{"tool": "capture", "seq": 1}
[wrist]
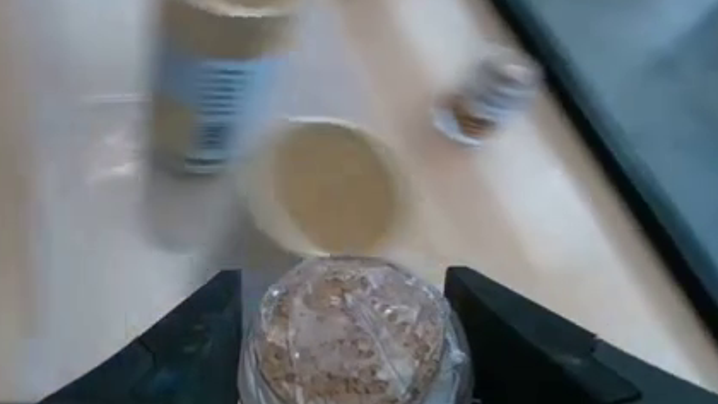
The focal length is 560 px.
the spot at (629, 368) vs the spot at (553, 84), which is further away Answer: the spot at (553, 84)
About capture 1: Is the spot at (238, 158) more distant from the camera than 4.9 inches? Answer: yes
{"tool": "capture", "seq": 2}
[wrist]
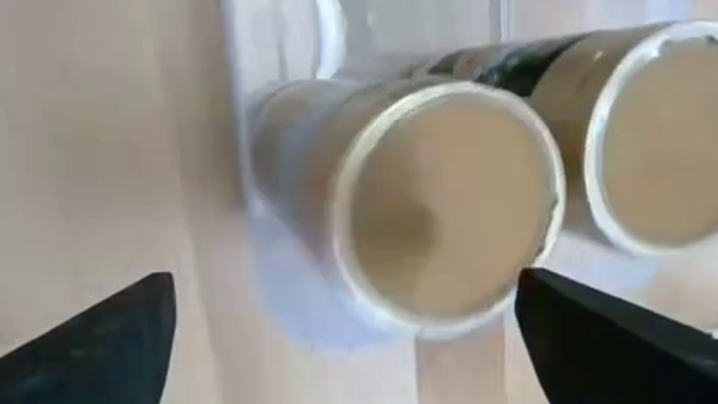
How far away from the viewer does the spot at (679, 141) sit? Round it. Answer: approximately 6 inches
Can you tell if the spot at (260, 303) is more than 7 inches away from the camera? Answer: yes
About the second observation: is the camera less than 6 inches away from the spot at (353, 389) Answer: no
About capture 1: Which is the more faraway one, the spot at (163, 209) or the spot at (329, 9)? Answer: the spot at (329, 9)
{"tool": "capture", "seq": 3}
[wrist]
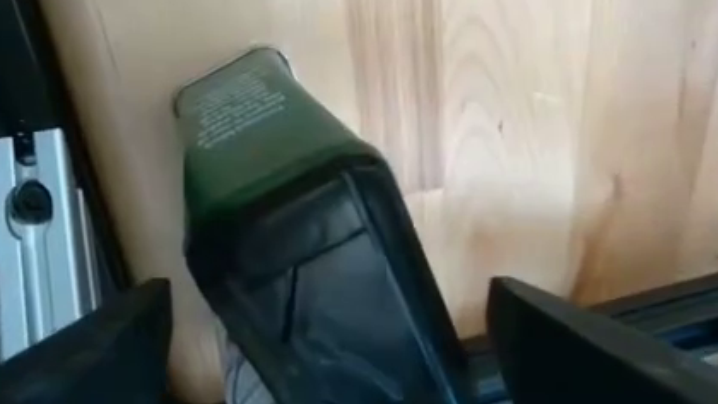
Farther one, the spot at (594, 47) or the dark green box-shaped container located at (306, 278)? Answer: the spot at (594, 47)
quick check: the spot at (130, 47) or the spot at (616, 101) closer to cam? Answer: the spot at (130, 47)
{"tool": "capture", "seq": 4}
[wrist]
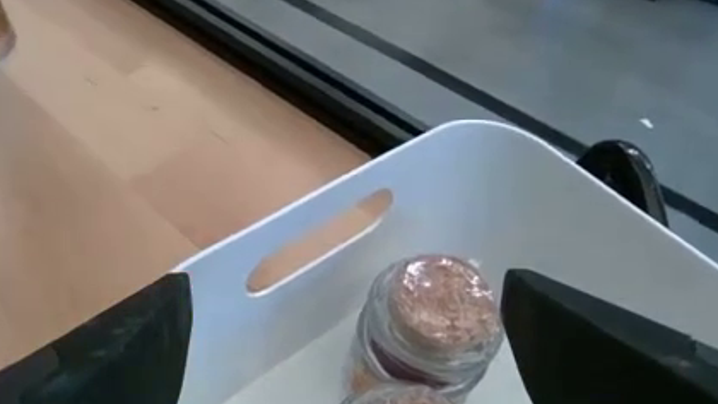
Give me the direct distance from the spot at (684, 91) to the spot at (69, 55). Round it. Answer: approximately 83 inches
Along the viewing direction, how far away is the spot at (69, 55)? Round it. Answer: approximately 12 inches
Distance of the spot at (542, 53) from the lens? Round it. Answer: approximately 80 inches
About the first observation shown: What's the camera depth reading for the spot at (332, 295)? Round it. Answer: approximately 3 inches
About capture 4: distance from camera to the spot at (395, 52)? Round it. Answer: approximately 75 inches
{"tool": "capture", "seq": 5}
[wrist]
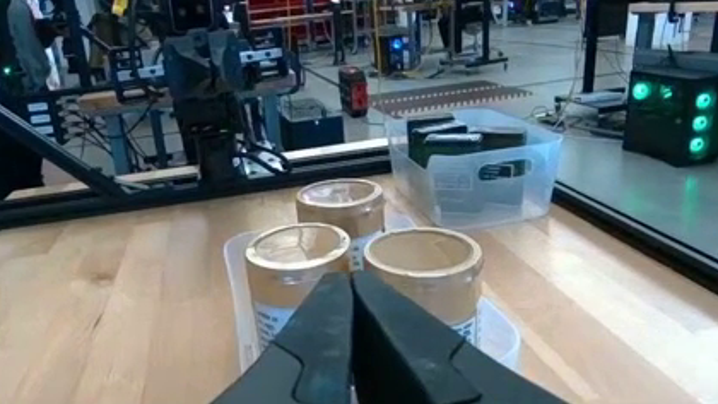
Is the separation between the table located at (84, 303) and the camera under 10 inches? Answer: no
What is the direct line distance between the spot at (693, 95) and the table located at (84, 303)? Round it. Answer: approximately 134 inches
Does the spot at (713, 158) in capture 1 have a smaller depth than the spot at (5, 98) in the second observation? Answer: no
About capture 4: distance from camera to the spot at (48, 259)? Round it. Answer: approximately 9 inches
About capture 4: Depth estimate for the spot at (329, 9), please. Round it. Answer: approximately 81 inches
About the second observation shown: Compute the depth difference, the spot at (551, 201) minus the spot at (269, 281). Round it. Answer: approximately -4 inches
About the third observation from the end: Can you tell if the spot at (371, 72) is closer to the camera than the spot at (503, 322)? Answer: no
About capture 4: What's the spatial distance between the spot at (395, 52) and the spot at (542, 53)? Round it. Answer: approximately 21 inches
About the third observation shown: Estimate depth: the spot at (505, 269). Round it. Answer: approximately 8 inches
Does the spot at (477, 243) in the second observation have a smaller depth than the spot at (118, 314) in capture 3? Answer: no
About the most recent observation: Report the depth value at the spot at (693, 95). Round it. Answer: approximately 125 inches
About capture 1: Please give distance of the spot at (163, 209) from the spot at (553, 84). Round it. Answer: approximately 13 inches
